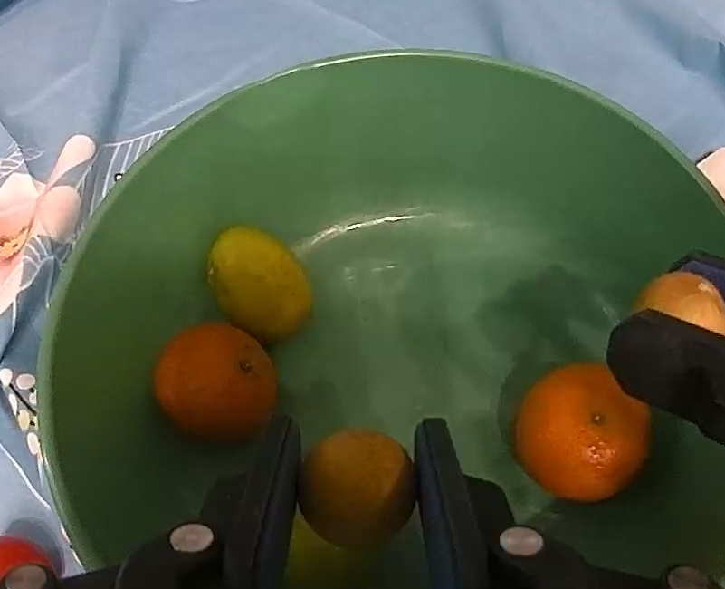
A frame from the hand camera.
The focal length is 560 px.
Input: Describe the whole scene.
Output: A large green bowl sits on a blue cloth with pale pink flowers, with orange and yellow-green fruit inside it. Black gripper jaws at the bottom hold a round, dull orange fruit, and another black gripper at the right holds a light orange item. Part of something red shows at the lower left corner.
Input: What's farther from the viewpoint: the yellow-green lemon at pixel (259, 284) or pixel (557, 580)?
Output: That's the yellow-green lemon at pixel (259, 284).
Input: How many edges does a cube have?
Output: Twelve
Input: Find the real distance, not the image one, between the dull orange fruit at pixel (358, 487) and the yellow-green lemon at pixel (259, 284).
Output: Estimated: 10.5 cm.
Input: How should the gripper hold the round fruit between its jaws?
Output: Gently but firmly, without squeezing hard
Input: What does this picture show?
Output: Two black grippers hold round items at a green bowl containing several pieces of fruit.
Input: I want the depth gap: how far behind the dull orange fruit at pixel (358, 487) is pixel (60, 352)?
Output: 3.1 cm.
